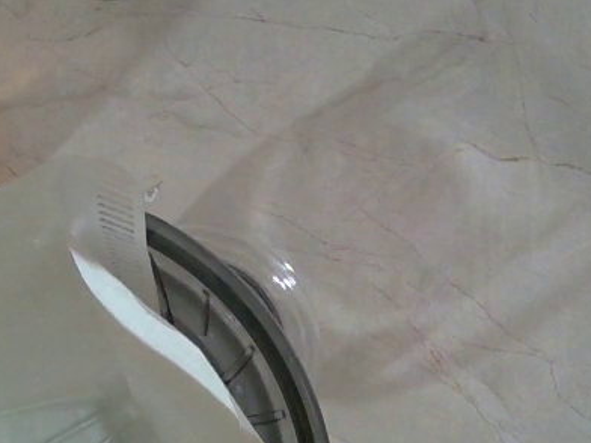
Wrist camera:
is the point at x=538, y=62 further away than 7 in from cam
Yes
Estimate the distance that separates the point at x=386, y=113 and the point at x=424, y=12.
1.8 in
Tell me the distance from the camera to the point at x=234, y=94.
10.6 in
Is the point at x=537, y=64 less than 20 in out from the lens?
Yes
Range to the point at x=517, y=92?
10.5 in
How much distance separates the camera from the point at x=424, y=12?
10.6 in
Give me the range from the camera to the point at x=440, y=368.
10.3 in
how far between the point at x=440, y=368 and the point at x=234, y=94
6.0 in
